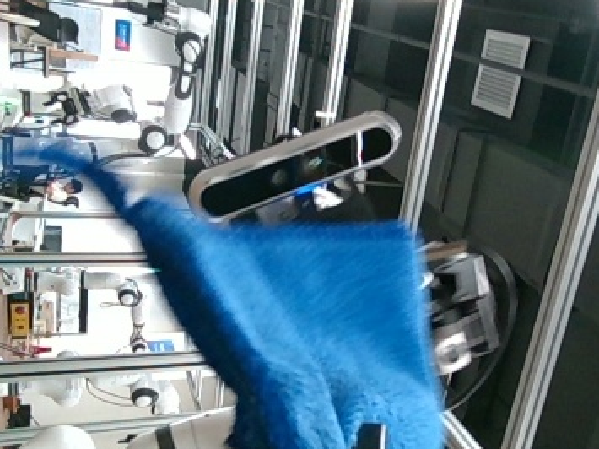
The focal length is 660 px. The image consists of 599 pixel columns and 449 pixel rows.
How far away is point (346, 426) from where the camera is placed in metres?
0.15

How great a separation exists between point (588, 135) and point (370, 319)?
0.97 m

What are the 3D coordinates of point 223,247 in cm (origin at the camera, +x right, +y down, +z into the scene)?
(-1.8, 0.6, 16.3)

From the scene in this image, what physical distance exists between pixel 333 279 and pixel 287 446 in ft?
0.20

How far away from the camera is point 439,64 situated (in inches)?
59.32

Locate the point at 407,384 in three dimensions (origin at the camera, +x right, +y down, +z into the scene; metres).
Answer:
(0.028, 0.041, 0.165)

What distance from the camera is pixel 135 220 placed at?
15.7cm

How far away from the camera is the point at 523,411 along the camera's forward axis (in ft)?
3.80

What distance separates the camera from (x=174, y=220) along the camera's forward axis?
0.16 meters

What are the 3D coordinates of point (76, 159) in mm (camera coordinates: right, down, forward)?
(-58, -17, 181)

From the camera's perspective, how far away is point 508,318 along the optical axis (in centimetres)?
40.7

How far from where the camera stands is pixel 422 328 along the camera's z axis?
178 millimetres

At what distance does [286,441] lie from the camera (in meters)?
0.12

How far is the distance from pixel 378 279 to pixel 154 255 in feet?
0.20

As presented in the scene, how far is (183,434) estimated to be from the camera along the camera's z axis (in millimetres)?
998
